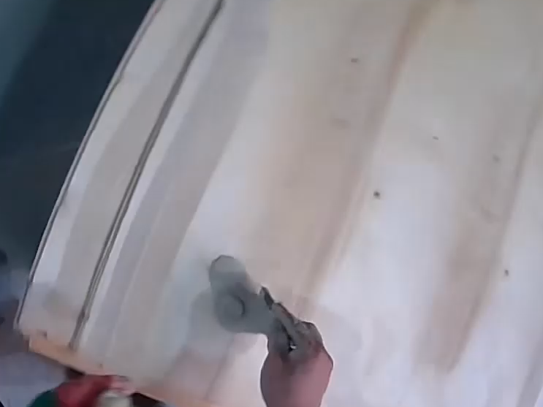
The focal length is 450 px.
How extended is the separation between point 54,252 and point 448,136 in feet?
2.073

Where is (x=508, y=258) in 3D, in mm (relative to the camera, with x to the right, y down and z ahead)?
(442, 87, 750)

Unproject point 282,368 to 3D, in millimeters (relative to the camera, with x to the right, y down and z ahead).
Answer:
(12, 179, 468)

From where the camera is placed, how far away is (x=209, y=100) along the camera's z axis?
1.932 ft

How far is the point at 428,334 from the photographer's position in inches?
27.59

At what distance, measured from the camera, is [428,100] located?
699 millimetres

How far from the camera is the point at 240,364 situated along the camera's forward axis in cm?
59.7

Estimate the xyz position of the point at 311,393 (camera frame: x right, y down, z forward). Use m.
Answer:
(0.045, 0.207, 0.459)

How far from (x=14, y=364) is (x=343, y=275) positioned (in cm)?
90.9

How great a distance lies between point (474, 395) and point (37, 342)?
30.11 inches

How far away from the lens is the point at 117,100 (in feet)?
1.857

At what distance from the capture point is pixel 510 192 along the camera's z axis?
0.751 meters

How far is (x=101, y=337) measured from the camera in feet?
1.798

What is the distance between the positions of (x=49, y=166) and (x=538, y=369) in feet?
4.304

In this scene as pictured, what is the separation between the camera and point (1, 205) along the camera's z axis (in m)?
1.011

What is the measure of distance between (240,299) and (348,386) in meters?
0.240

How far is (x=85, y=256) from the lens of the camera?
21.75 inches
